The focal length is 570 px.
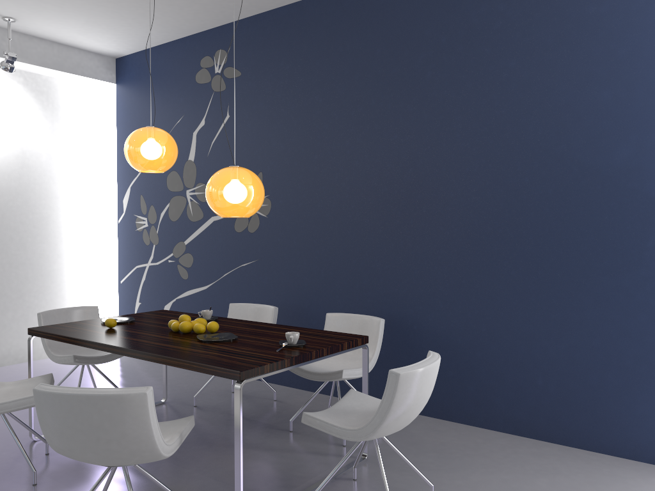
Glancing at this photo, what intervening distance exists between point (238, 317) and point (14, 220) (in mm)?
2985

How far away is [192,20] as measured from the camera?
553 centimetres

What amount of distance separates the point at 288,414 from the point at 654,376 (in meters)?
2.57

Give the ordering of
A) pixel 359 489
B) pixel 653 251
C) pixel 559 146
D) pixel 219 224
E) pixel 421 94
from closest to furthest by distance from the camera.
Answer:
pixel 359 489
pixel 653 251
pixel 559 146
pixel 421 94
pixel 219 224

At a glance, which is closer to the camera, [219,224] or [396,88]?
[396,88]

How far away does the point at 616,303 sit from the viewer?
3593 mm

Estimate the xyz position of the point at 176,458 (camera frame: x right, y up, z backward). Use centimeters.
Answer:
(-96, -135, -360)

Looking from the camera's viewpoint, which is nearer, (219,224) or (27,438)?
(27,438)

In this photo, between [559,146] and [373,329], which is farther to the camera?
[373,329]

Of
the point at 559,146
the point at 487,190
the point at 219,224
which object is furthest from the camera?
the point at 219,224

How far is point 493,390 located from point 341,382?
4.41 ft

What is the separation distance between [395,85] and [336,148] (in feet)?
2.40

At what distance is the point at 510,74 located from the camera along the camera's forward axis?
13.0 feet

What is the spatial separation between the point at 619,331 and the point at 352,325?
1.82 m

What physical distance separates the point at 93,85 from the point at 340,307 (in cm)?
432

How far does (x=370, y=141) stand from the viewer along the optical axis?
466cm

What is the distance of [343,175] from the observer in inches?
190

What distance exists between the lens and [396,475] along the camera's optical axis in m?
3.35

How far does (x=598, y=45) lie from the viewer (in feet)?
11.9

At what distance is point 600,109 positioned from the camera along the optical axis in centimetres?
363

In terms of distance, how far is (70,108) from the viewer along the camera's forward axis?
6.63 m

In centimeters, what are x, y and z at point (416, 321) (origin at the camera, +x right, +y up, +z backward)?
(69, -59, -444)

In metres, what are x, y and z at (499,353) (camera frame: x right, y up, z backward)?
(1.23, -0.77, -4.05)
